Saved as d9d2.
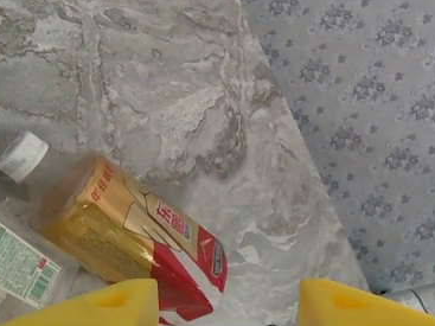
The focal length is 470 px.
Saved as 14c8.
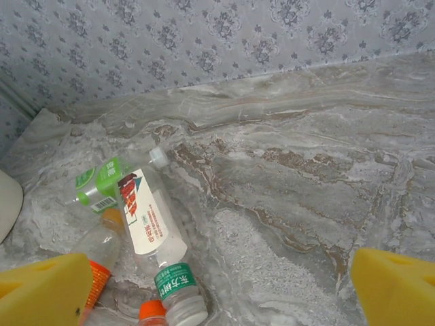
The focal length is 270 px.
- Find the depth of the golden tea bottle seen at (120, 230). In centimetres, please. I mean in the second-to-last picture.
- Somewhere near 30.7cm.
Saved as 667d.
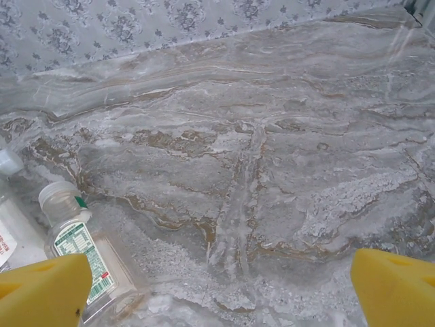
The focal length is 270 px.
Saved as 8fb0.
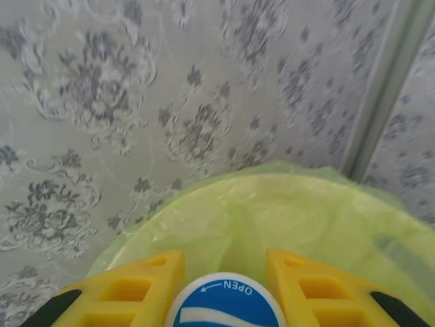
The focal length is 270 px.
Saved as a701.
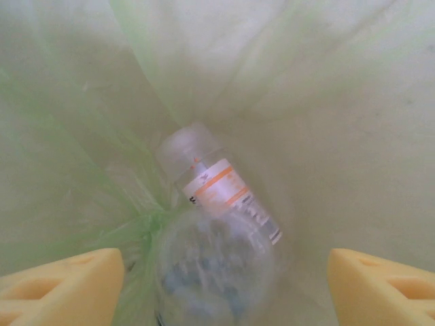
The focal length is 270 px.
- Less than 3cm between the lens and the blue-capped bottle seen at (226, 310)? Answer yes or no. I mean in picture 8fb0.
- no
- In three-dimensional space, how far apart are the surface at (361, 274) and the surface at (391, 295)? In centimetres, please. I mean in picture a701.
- Straight line: 1.1cm.
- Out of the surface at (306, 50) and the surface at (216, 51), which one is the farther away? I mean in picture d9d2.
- the surface at (306, 50)
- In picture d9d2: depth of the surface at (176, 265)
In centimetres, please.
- I'd say 32.8cm.
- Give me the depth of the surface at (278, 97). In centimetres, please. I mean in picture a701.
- Around 29.0cm.
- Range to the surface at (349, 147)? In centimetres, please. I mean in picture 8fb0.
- I'd estimate 44.0cm.
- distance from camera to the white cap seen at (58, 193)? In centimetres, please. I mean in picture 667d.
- The white cap seen at (58, 193) sits about 29.0cm away.
